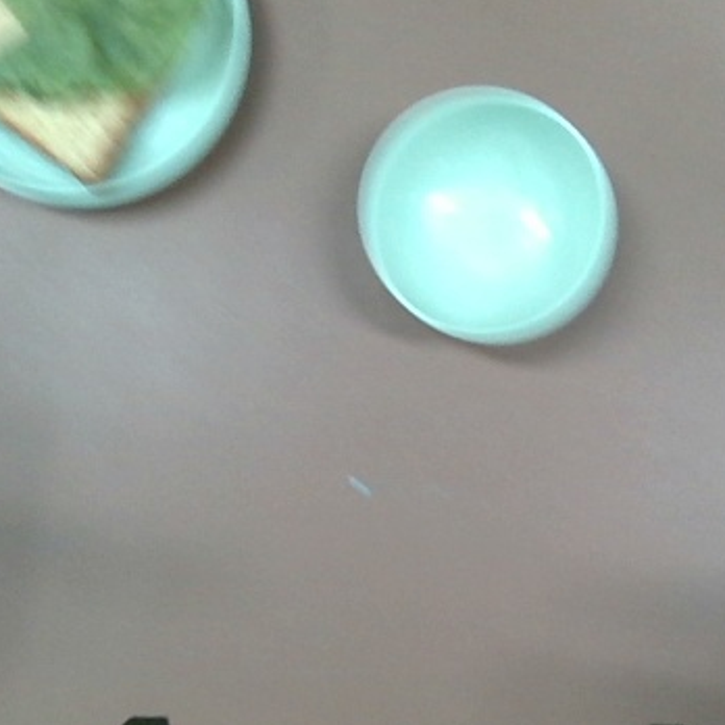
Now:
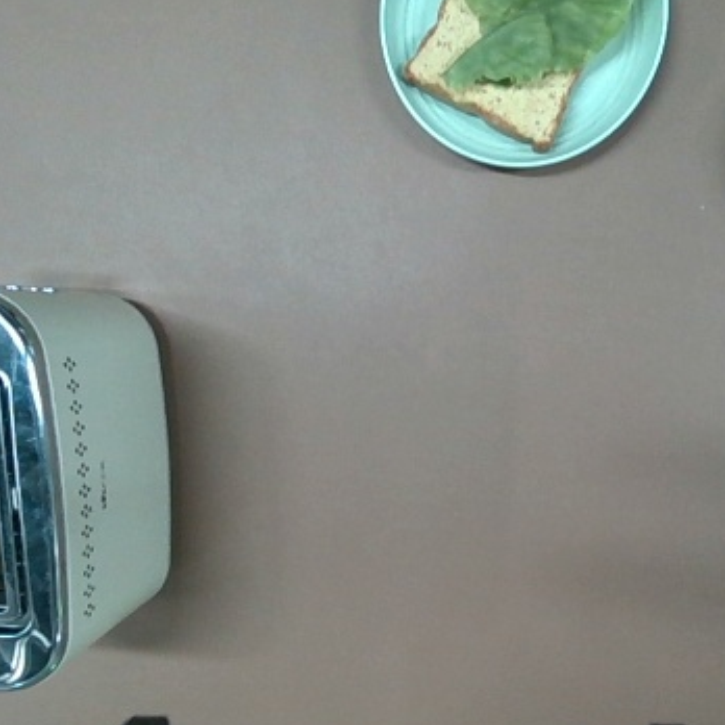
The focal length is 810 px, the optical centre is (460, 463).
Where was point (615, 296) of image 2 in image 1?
[175, 371]
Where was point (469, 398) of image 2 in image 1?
out of view
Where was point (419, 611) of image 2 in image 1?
out of view
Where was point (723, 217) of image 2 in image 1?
[311, 293]
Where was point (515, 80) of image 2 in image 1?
[54, 95]
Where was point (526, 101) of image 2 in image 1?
[67, 122]
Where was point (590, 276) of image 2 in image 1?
[147, 342]
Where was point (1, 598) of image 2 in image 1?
out of view
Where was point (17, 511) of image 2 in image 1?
out of view
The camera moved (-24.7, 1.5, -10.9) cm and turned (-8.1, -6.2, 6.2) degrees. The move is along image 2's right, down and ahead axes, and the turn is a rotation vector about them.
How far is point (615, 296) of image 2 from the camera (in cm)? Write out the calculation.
Same point in image 1: (175, 371)
Lens distortion: small
Without the rotation = (175, 371) rotated by (8.1, 6.2, -6.2) degrees = (251, 284)
Shift in x = 251 − 615 = -364 px
Pixels from centre = 251 − 460 = -209 px
Depth = (focal length × move right − pixels from centre × move ahead) / shift = (810 × (-24.7) − (-209) × (-10.9)) / (-364) = (-20007 − 2278.1) / (-364) = -22285.1 / (-364) = 61.2 cm
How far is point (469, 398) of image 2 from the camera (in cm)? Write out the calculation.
Same point in image 1: out of view, so can't triangulate
Depth by eye ≈ 62.9 cm
